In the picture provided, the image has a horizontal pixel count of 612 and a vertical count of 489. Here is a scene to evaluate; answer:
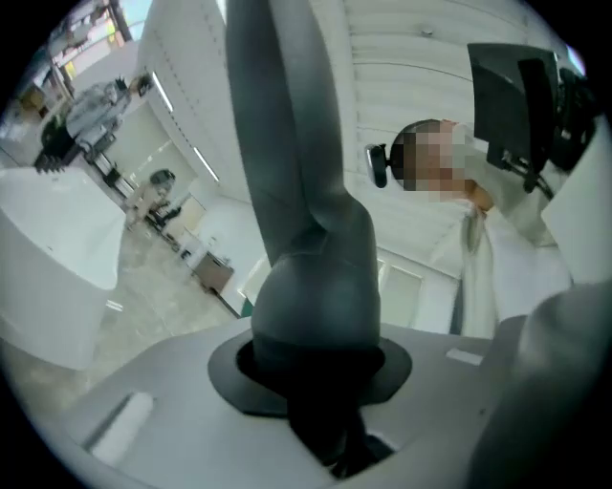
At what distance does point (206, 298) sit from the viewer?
2444mm

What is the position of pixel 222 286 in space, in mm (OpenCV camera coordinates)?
(-1894, 994, 2985)

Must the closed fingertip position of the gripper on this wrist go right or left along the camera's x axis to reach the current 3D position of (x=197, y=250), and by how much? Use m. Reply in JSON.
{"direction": "left", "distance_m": 3.030}

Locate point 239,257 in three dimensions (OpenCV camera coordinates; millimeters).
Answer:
(-1622, 360, 3402)

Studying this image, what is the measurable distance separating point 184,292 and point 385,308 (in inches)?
141.74

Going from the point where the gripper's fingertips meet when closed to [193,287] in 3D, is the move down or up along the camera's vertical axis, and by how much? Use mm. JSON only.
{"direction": "down", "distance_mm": 848}

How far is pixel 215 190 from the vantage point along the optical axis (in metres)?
4.65

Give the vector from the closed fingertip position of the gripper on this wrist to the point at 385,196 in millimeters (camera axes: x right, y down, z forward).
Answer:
(1244, -778, 1889)

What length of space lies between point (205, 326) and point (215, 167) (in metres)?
4.25

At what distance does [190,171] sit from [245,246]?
3509 mm

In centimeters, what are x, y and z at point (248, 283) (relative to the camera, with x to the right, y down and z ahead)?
(-127.7, 91.1, 307.1)

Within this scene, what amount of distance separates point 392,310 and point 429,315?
800 mm

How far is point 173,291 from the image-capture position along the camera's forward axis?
5.472 feet

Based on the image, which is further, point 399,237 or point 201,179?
point 201,179

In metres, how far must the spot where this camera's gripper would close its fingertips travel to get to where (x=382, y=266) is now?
3.11

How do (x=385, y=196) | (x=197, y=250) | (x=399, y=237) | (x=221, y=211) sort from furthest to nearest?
(x=221, y=211), (x=197, y=250), (x=399, y=237), (x=385, y=196)

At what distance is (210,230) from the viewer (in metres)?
3.92

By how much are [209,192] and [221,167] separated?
4.686ft

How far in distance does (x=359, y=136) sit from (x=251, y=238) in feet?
10.50

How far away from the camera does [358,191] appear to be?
7.274 ft

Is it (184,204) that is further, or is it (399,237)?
(184,204)

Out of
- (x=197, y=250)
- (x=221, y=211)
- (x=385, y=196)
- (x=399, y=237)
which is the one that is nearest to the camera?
(x=385, y=196)

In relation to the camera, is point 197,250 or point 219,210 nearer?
point 197,250

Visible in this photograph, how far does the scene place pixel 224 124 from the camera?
2.21 m

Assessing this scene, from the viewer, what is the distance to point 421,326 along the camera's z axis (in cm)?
203.4

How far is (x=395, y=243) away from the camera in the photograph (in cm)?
264.6

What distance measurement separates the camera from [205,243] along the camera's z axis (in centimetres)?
371.9
